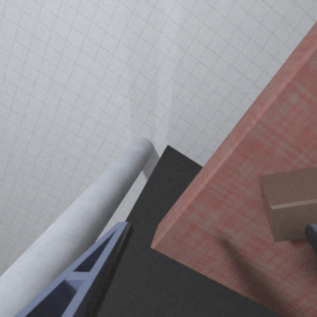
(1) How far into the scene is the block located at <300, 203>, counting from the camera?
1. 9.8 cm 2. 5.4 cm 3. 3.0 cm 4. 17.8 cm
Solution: 1
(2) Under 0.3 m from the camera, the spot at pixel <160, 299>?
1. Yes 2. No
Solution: 2
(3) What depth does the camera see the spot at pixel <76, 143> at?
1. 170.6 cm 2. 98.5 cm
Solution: 2
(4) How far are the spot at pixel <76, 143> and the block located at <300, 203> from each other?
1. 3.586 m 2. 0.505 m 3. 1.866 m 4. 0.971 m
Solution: 4
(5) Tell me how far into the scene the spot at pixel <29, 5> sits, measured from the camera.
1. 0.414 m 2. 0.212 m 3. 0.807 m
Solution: 3
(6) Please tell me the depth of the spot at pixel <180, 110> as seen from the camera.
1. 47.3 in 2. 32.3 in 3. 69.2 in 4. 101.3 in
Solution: 2
